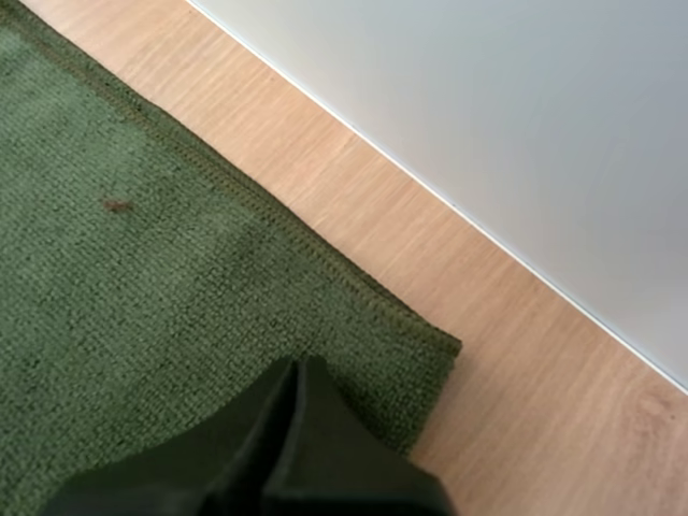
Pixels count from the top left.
distance from camera to the flat towel @ (118,312)?
Answer: around 12.9 centimeters
Need depth of the spot at (168,181) from the camera.
Answer: around 14.4 centimeters
Which is nearer in depth, the spot at (478,256) or the spot at (130,55)?
Answer: the spot at (478,256)
